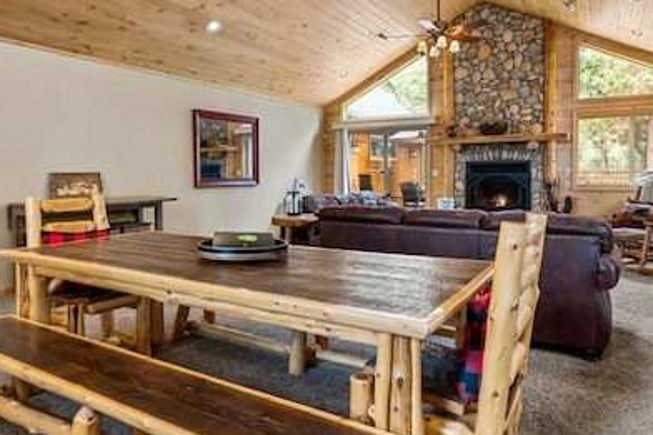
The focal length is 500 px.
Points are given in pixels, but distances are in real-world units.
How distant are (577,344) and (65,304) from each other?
303 cm

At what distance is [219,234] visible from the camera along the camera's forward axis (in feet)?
7.47

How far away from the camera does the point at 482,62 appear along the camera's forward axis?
8138mm

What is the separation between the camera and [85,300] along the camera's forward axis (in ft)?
9.15

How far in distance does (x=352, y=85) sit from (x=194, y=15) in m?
4.17

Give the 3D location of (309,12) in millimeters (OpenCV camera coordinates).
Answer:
(-213, -2474, 5816)

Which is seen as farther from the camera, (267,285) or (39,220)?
(39,220)

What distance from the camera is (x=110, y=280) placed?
2142 millimetres

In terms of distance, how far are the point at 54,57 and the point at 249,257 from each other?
4.04 metres

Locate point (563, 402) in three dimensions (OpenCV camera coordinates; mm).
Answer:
(1178, 911, 2552)

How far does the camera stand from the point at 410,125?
865 centimetres

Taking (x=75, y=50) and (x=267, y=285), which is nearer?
(x=267, y=285)

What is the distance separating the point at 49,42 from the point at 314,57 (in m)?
3.52

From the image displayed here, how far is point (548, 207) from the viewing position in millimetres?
7752

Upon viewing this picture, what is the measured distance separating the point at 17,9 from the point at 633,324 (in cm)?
560

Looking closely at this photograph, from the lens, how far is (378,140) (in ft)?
30.1

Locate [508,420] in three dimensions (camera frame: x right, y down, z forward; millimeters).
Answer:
(627, 694, 1772)

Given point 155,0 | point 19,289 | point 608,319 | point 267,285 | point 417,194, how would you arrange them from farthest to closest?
point 417,194, point 155,0, point 608,319, point 19,289, point 267,285

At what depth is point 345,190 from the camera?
9295mm

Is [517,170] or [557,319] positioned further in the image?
[517,170]

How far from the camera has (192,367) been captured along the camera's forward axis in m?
2.99

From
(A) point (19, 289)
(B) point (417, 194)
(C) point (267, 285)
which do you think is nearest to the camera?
(C) point (267, 285)

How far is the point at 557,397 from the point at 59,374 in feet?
7.56
